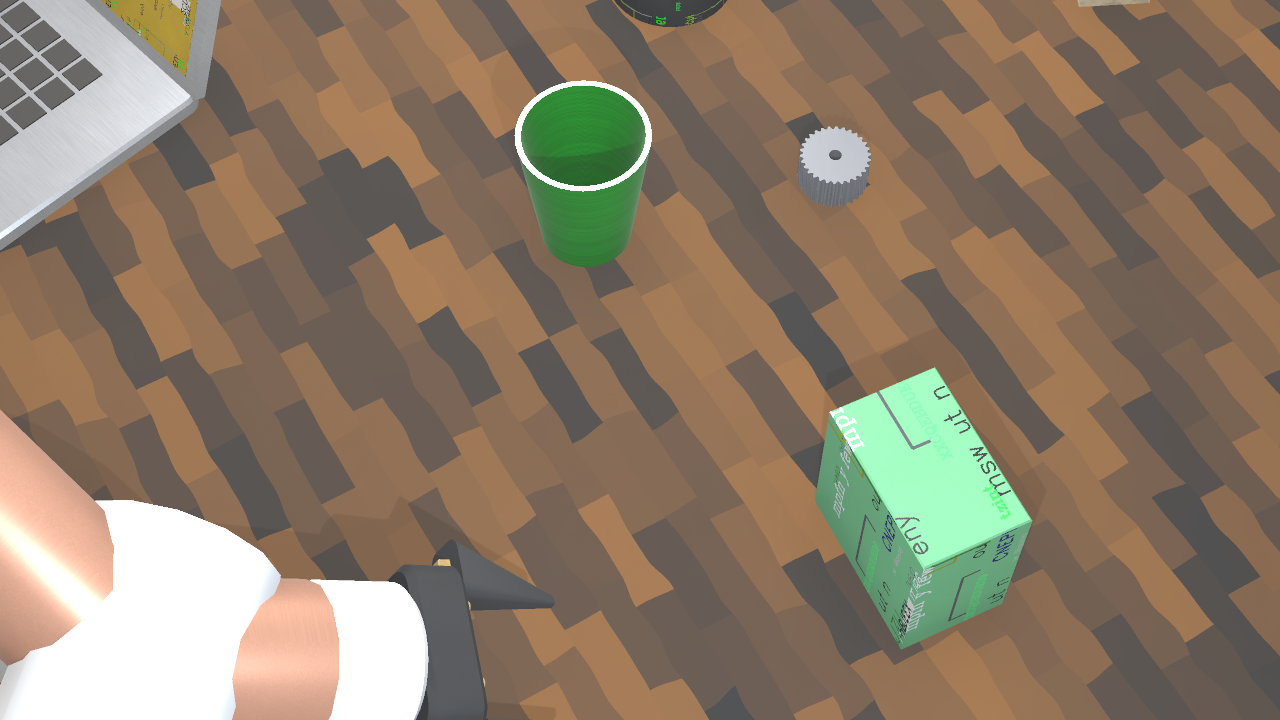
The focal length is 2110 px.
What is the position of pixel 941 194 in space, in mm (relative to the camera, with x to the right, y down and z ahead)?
(164, -90, 1146)

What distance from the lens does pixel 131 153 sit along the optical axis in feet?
3.781

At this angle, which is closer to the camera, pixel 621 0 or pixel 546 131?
pixel 546 131

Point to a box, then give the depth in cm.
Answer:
(919, 507), 94.7 cm

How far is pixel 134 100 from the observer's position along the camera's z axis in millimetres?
1162

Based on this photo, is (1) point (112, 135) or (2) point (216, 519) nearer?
(2) point (216, 519)

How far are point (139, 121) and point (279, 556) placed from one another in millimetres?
274

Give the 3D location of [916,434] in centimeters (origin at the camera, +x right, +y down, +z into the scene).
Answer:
(12.6, 3.4, 96.5)

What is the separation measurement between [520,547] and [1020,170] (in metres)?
0.351

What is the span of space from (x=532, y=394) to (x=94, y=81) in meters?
0.313

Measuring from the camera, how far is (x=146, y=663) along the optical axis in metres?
0.764

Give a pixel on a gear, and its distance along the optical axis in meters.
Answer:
(833, 166), 1.129 meters

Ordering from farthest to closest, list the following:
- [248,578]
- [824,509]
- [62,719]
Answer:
[824,509] → [248,578] → [62,719]

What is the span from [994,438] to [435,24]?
40.0cm

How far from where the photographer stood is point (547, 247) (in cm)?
112.5

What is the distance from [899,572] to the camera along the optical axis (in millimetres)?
966

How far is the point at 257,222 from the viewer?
1.135 meters

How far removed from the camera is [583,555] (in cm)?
103.6

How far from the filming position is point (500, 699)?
0.997 metres
